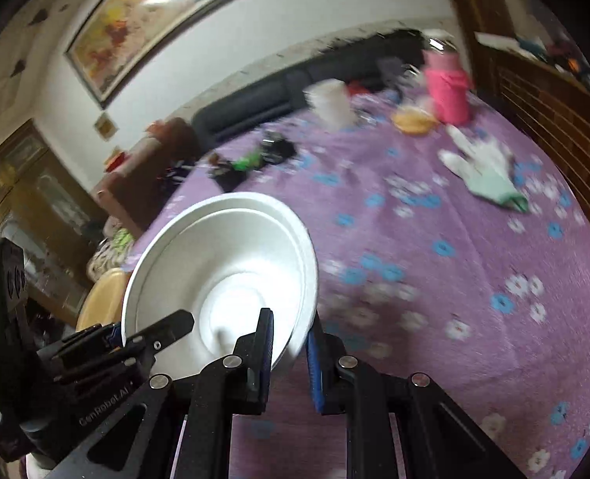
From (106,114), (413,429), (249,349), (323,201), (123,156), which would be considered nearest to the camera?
(413,429)

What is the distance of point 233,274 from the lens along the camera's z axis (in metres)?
0.187

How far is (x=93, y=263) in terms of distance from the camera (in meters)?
1.945

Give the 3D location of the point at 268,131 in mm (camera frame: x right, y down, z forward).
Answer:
(-78, -329, 675)

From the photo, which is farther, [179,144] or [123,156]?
[179,144]

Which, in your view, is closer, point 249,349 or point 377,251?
point 249,349

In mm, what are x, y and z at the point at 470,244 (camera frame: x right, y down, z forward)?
(189, 3, 208)

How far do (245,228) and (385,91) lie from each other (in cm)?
63.6

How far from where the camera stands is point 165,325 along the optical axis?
13.8 centimetres

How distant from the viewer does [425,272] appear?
215 millimetres

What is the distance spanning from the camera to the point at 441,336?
0.167m

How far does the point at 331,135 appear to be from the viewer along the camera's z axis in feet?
1.582

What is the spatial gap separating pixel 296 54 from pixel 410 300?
5.710 feet

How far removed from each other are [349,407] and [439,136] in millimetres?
437

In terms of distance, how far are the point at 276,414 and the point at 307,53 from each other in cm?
183.3

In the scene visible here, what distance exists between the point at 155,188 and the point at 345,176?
4.920 feet

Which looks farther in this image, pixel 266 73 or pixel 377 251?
pixel 266 73

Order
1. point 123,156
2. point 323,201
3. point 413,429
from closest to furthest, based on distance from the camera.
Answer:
1. point 413,429
2. point 323,201
3. point 123,156

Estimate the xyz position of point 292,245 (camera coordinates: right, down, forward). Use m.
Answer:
(-0.001, 0.003, 0.146)

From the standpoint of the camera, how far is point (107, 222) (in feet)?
6.501

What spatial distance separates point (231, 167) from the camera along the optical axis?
47.9cm

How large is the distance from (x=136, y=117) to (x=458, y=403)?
264.9 centimetres

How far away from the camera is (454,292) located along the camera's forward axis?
7.36 inches
